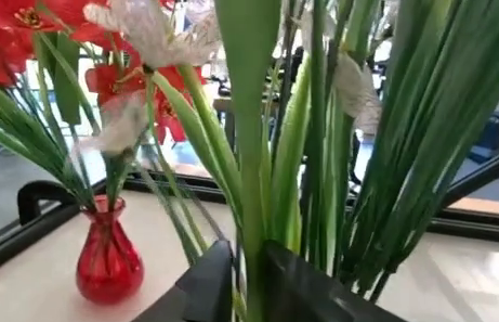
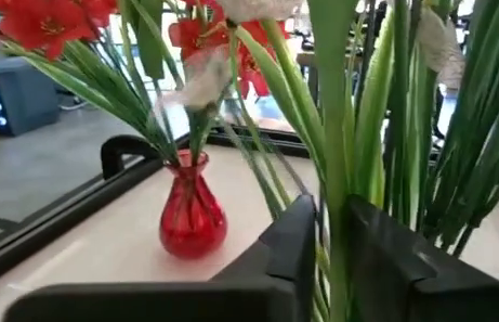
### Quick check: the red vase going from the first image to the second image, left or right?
right

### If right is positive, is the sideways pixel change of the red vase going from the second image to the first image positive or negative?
negative

